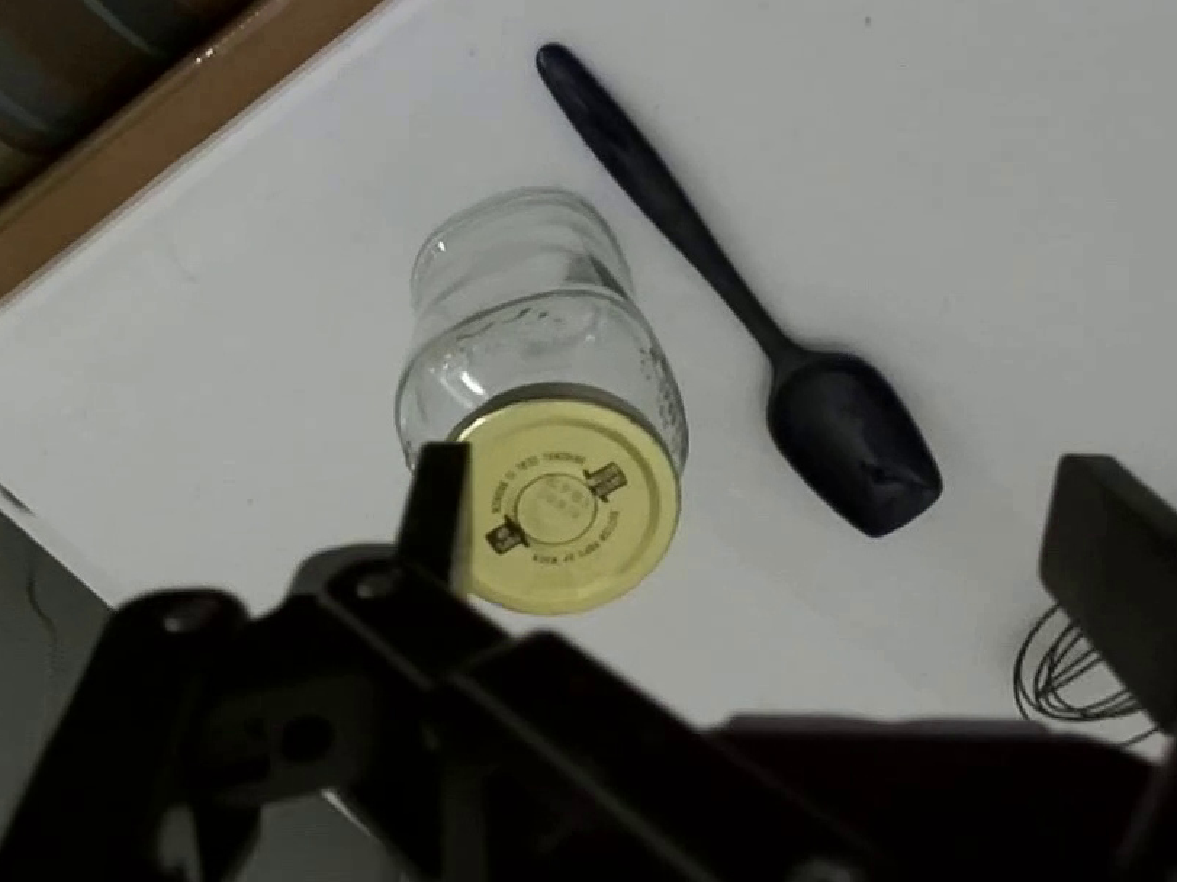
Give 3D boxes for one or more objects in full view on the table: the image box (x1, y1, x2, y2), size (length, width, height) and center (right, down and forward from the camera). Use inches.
1. black spoon: [537, 44, 943, 537], [9.5, 2.0, 1.5], [2.3, -2.2, 16.7] in

